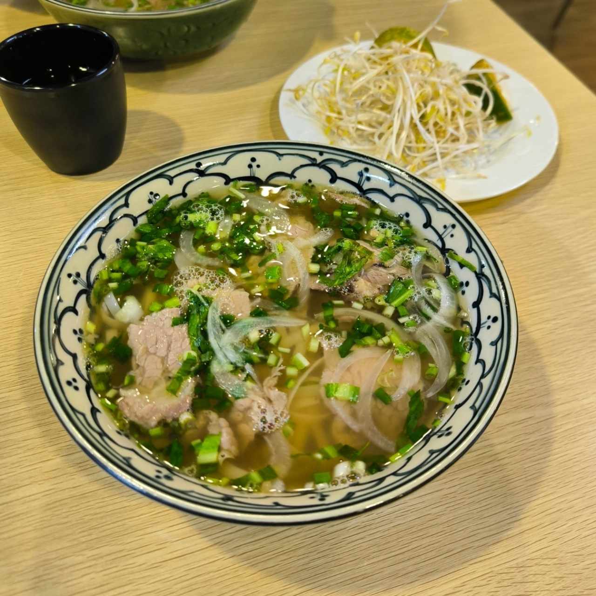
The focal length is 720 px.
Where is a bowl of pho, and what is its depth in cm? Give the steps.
Position in the image: (277, 334)
Endpoints: (34, 334), (517, 331)
Span in the image = sqrt((517 - 34)^2 + (334 - 331)^2) = 483 px
Real span ≈ 23.1 cm
Depth = focal length * real span / span in the image = 720 * 23.1 / 483 = 34.4 cm
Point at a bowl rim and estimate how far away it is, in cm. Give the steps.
Position in the image: (304, 515)
Endpoints: (36, 365), (515, 355)
Span in the image = sqrt((515 - 36)^2 + (365 - 355)^2) = 479 px
Real span ≈ 18.9 cm
Depth = focal length * real span / span in the image = 720 * 18.9 / 479 = 28.4 cm
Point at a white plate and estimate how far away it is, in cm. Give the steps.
Position in the image: (500, 165)
Endpoints: (281, 97), (558, 142)
Span in the image = sqrt((558 - 281)^2 + (142 - 97)^2) = 281 px
Real span ≈ 18.3 cm
Depth = focal length * real span / span in the image = 720 * 18.3 / 281 = 46.9 cm
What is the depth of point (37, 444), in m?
0.326
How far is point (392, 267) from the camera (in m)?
0.376
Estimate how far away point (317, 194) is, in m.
0.405
